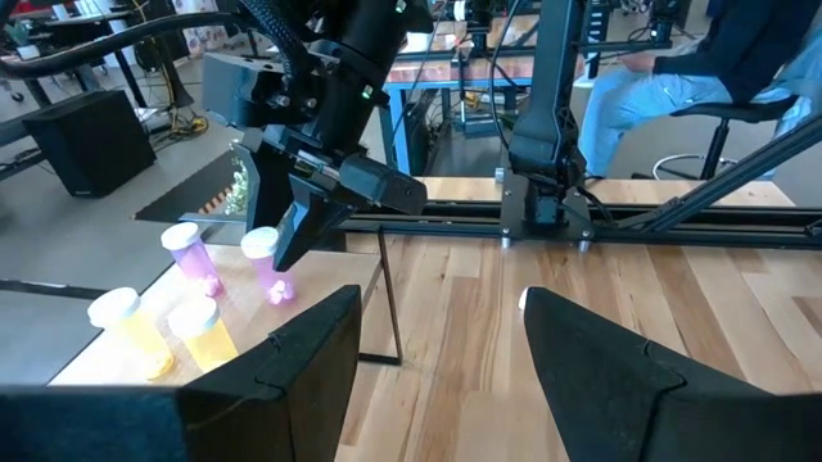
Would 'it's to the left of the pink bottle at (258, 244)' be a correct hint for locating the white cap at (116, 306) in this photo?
yes

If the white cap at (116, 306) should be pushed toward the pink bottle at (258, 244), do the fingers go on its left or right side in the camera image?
left

